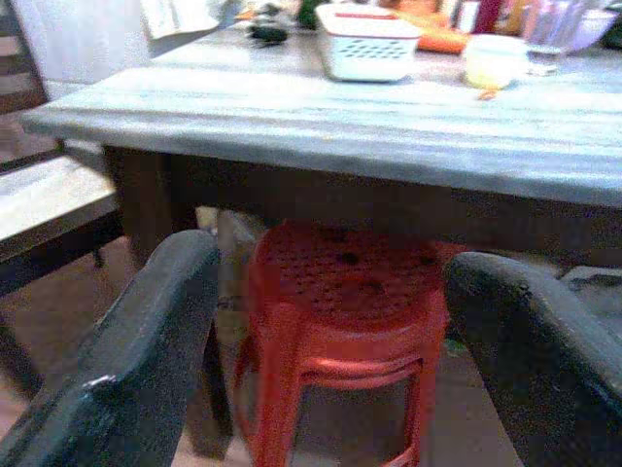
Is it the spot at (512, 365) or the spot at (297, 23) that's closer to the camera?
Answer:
The spot at (512, 365).
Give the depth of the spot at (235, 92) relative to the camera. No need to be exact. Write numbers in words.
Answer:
Four hundred three millimetres.
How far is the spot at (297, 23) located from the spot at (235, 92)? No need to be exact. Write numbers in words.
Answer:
Four hundred five millimetres.
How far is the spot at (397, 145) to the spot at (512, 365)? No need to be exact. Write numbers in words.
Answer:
Two hundred fifty-four millimetres.
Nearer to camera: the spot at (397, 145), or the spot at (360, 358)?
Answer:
The spot at (397, 145).
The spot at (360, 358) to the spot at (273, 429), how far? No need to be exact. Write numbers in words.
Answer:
Two hundred two millimetres.
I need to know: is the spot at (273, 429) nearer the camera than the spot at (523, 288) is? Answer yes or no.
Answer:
No.
